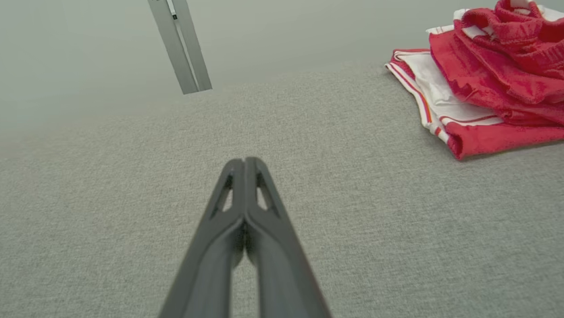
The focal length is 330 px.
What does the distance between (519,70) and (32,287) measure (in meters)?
0.417

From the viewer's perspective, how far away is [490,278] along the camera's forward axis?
0.671 ft

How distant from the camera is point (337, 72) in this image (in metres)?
0.452

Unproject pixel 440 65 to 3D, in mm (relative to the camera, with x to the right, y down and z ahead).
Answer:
(155, -93, 350)

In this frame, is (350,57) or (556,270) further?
(350,57)

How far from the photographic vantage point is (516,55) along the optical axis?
283mm

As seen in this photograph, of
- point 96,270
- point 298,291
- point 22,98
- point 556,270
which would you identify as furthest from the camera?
point 22,98

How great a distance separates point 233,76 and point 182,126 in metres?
0.423

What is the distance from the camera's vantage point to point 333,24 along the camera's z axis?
2.361ft

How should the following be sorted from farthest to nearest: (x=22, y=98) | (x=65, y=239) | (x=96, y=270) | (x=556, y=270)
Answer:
(x=22, y=98), (x=65, y=239), (x=96, y=270), (x=556, y=270)

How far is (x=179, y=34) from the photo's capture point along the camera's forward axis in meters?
0.711

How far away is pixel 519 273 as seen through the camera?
20.5 centimetres

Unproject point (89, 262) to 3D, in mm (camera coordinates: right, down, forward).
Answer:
(-147, 80, 241)

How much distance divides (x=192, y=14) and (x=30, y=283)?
605mm

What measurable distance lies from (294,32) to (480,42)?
1.503ft

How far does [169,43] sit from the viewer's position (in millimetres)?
718

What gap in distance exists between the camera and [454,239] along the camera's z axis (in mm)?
225

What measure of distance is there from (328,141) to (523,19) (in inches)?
7.09

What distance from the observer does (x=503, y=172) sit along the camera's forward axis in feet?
0.855

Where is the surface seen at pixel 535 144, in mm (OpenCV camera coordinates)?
(192, -12, 280)

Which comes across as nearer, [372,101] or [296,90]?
[372,101]

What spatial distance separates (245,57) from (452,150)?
565 mm

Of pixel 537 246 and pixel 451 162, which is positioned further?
pixel 451 162
